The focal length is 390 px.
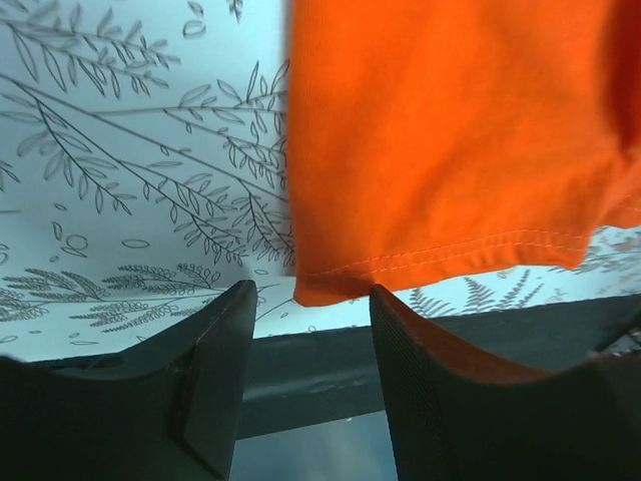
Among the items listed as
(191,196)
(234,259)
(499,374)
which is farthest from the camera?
(234,259)

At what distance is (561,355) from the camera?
0.343 metres

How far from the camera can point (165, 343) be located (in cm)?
8.7

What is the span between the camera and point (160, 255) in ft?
0.436

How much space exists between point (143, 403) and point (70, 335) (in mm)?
115

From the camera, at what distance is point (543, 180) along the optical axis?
0.467 feet

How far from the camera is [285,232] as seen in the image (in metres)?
0.143

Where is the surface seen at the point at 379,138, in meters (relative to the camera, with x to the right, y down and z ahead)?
(0.020, -0.031, 0.115)

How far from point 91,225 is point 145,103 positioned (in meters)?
0.043

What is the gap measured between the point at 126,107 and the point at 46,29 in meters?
0.021

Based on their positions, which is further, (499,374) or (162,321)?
(162,321)

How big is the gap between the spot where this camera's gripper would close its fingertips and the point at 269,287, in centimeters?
2.0

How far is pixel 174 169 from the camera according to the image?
0.112 m

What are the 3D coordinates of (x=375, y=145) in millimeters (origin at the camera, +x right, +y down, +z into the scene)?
(18, -29, 116)

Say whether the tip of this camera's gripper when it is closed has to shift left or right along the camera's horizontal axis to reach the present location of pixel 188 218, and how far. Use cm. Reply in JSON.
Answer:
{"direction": "left", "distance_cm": 3.8}

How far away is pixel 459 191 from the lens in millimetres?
135

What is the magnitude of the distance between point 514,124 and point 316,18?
2.85 inches

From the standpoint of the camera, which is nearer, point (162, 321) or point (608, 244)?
point (162, 321)

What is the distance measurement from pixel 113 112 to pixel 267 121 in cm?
3.9

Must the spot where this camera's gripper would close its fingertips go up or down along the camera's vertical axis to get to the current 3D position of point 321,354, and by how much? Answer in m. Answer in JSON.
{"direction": "down", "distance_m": 0.042}

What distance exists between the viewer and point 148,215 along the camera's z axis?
12.1 cm

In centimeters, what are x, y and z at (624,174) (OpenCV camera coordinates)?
(11.9, -2.6, 14.8)

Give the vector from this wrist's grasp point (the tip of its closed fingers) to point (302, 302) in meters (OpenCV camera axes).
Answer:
(-0.003, 0.006, 0.011)

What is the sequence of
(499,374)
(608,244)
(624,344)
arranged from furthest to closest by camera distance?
1. (624,344)
2. (608,244)
3. (499,374)

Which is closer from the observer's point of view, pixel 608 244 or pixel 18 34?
pixel 18 34

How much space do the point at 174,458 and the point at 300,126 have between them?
8.4 centimetres

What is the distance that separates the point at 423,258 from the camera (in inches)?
6.04
